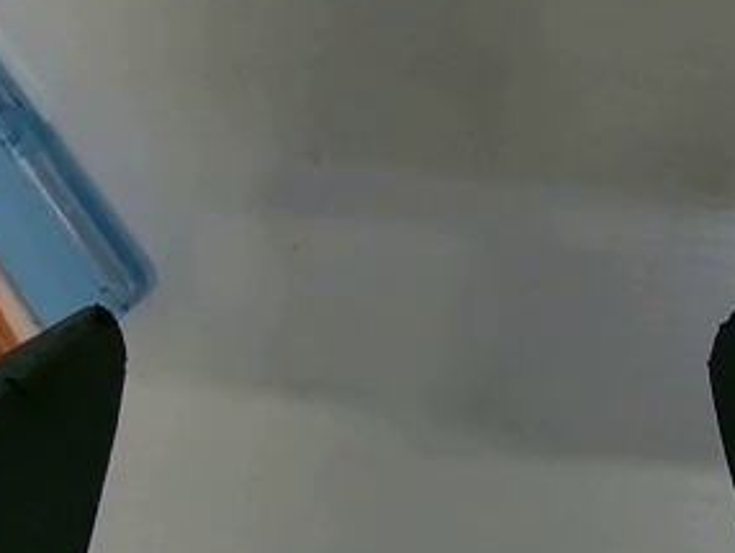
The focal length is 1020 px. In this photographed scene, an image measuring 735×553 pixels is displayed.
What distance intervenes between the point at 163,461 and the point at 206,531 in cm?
2.1

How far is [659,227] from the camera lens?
17.5 cm

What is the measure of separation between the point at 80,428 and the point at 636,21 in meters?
0.103

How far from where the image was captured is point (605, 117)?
0.552ft

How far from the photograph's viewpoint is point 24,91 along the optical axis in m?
0.203

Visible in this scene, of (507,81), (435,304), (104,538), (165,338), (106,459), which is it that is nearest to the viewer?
(106,459)

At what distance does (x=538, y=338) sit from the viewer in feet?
0.637

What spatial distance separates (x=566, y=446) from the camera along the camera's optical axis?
0.205m

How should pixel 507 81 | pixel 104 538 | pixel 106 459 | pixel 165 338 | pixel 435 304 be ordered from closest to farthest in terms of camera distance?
pixel 106 459 < pixel 507 81 < pixel 435 304 < pixel 165 338 < pixel 104 538

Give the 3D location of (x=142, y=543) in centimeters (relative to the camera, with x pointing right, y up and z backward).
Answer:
(-5.5, -6.5, -25.8)

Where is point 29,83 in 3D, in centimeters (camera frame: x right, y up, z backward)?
(-6.7, 3.8, -20.1)

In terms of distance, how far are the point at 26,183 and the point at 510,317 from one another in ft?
0.320

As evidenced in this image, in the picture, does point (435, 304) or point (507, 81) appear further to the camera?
point (435, 304)

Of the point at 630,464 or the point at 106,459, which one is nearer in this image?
the point at 106,459

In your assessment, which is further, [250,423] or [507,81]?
[250,423]

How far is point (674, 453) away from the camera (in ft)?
0.647

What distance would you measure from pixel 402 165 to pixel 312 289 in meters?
0.035

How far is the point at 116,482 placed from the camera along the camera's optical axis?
25.0cm

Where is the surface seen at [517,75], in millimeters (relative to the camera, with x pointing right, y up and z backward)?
(26, 34, -170)

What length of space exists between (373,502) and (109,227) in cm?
8.2

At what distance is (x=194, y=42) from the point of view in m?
0.186

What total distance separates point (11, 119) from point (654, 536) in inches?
6.05

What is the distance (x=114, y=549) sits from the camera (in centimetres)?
26.2
